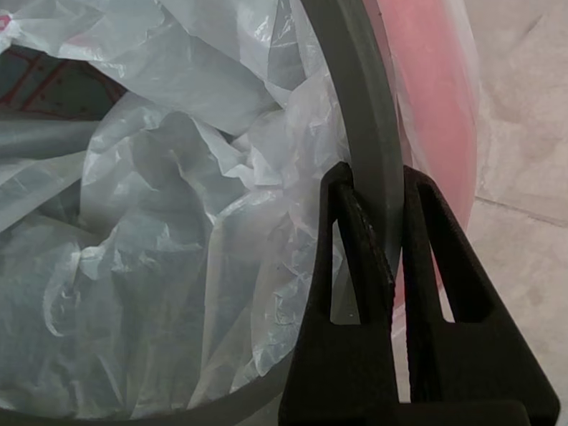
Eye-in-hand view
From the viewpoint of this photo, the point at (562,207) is 0.383 m away.
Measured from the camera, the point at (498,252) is 0.418 m away.
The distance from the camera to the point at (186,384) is 0.183 m.
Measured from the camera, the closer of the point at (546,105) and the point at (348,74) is the point at (348,74).
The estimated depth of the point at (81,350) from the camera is 0.205 m.
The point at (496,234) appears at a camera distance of 0.410 m.
